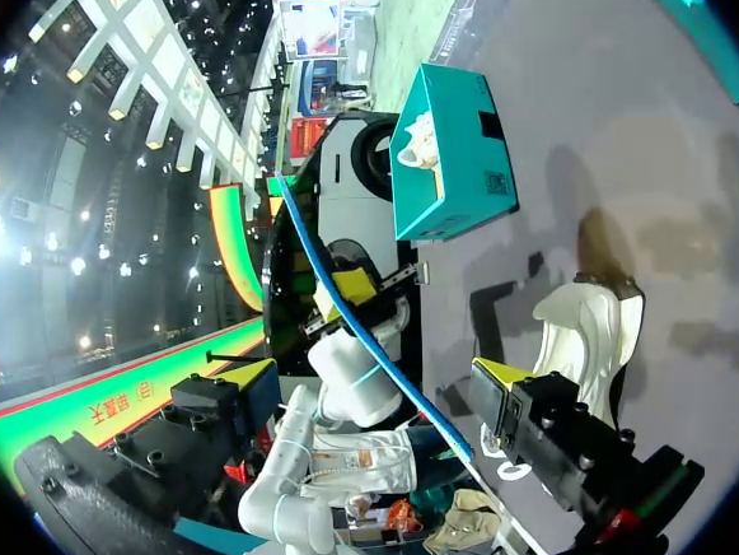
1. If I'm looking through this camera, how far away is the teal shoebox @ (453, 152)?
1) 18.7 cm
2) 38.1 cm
2
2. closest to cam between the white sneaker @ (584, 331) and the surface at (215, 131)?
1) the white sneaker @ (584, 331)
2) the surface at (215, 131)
1
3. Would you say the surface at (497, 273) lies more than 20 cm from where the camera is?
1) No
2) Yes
2
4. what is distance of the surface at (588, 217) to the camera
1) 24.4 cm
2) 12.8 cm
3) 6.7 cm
1
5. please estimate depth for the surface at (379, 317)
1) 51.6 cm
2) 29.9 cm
2
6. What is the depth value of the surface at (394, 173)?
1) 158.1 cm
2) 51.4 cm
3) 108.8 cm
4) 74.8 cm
4
